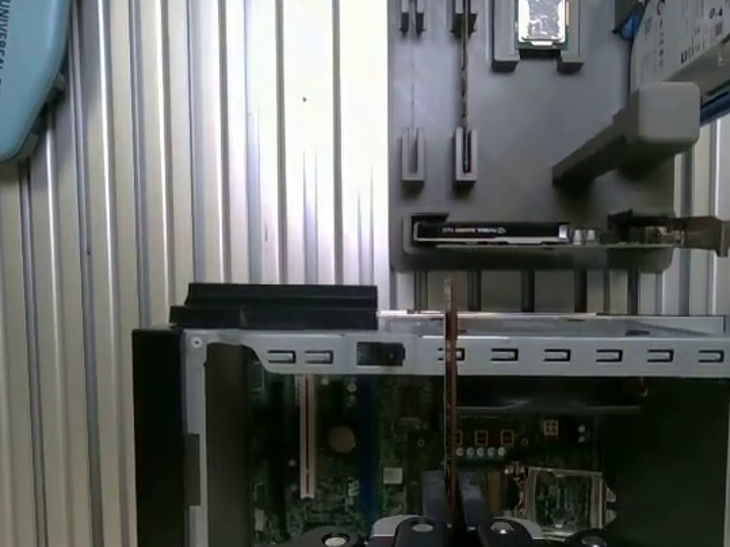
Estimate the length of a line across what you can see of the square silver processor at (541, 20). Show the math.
Physical size ≈ 3.4 cm
Edge pixels: (518, 20), (566, 20)
Size in pixels = 566 - 518 = 48 px
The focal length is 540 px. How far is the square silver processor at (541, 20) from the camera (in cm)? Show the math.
Distance from the camera = focal length · physical size / size in pixels = 540 · 3.4 / 48 = 38.2 cm
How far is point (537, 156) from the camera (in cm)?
37.7
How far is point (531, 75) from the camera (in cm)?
37.4
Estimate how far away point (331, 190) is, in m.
0.38
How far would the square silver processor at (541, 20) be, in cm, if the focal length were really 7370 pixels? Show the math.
Distance from the camera = focal length · physical size / size in pixels = 7370 · 3.4 / 48 = 522.0 cm
